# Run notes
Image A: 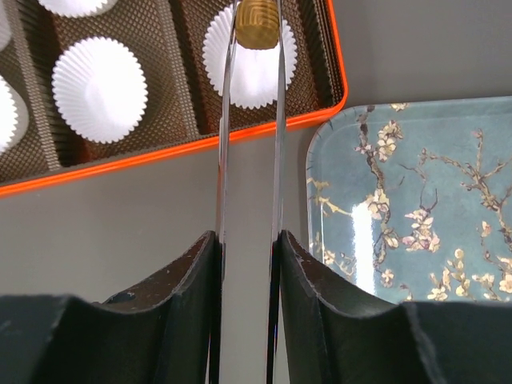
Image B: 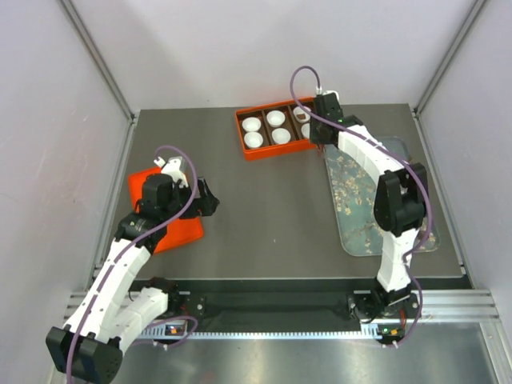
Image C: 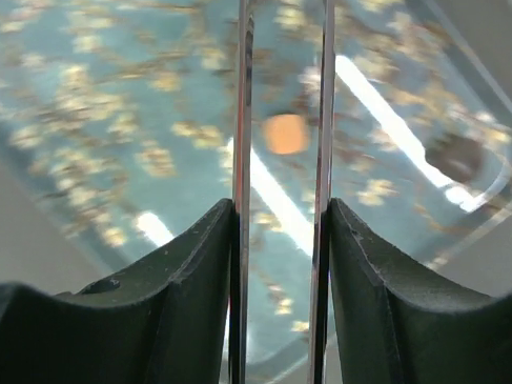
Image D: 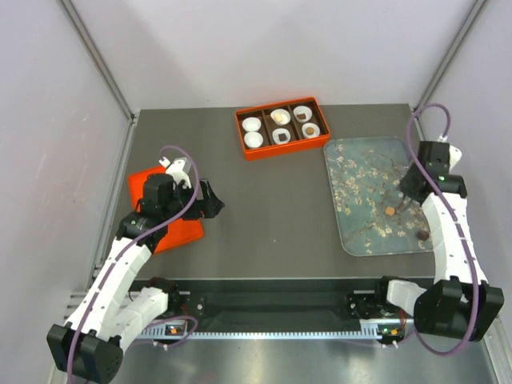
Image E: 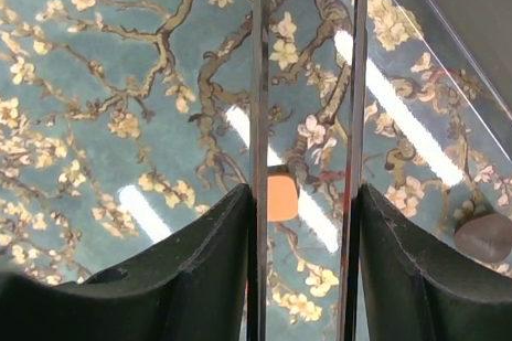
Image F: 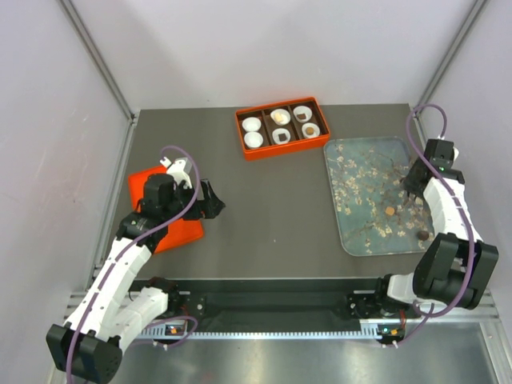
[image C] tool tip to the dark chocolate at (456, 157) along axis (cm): 9.4
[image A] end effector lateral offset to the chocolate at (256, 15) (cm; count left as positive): -0.4
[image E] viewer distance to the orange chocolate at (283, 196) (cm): 24.6
